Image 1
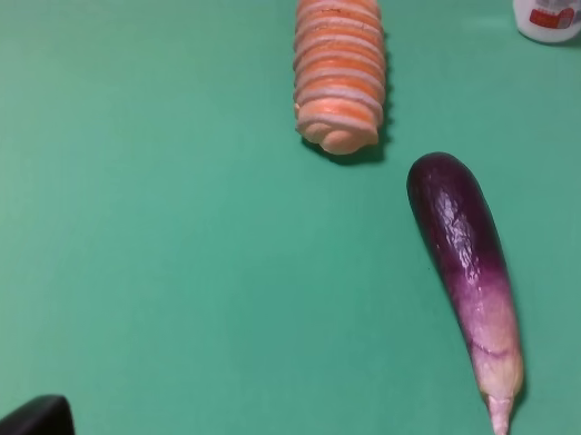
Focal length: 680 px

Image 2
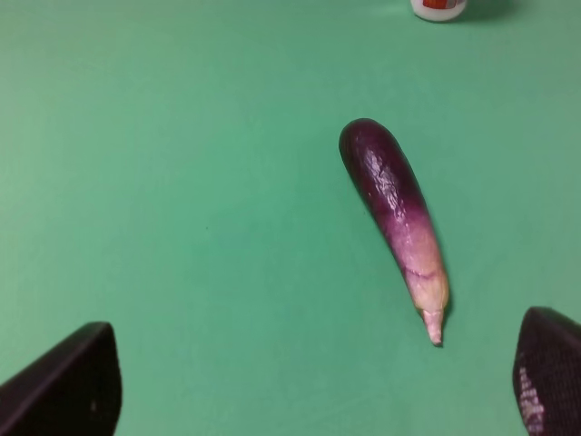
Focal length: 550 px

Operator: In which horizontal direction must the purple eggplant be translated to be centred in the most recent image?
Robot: left
